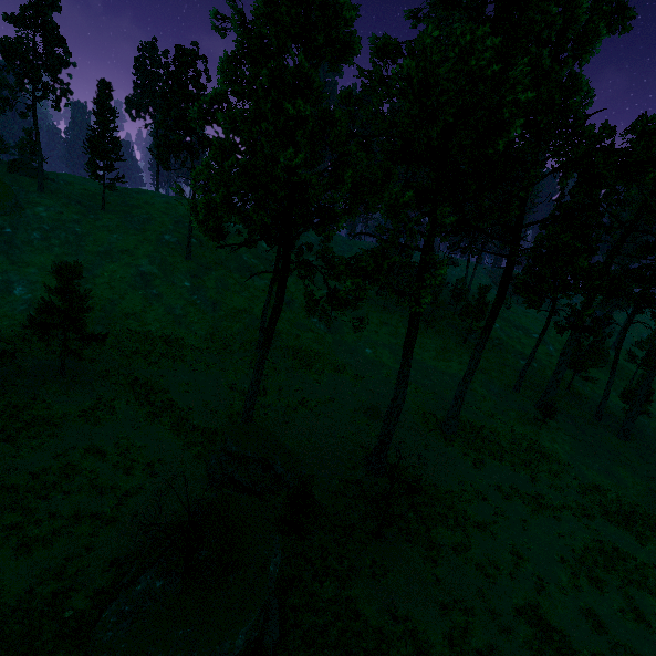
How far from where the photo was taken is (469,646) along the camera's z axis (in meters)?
14.7

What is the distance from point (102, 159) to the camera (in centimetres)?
4980

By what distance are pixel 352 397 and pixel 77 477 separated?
70.6ft

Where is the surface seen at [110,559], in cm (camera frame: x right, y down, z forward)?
(-974, 1037, 1557)

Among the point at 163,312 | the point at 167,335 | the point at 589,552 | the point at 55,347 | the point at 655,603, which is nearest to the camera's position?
the point at 655,603

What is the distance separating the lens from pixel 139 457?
21494 millimetres

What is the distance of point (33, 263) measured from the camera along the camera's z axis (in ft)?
125

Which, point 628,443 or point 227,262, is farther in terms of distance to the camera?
point 227,262

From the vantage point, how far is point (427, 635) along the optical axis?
580 inches

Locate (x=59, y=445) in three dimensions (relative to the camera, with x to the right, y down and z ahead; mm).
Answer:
(-15693, 6892, 20566)

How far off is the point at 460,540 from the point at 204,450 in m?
16.7

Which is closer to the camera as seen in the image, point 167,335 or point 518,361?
point 167,335

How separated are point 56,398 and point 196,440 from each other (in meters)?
9.87

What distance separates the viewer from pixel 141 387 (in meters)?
28.3

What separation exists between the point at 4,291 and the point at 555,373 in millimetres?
56261

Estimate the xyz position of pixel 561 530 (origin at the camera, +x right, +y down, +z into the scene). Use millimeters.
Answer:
(15110, 13128, 22404)

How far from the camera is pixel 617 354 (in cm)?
3804

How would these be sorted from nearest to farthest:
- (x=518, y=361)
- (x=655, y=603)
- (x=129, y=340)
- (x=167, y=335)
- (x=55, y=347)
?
1. (x=655, y=603)
2. (x=55, y=347)
3. (x=129, y=340)
4. (x=167, y=335)
5. (x=518, y=361)

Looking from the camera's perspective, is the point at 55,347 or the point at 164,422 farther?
the point at 55,347

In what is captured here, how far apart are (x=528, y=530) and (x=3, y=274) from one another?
4957 cm

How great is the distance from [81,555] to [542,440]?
36.5 meters

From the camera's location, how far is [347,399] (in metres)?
32.9

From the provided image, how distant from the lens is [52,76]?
47346 millimetres
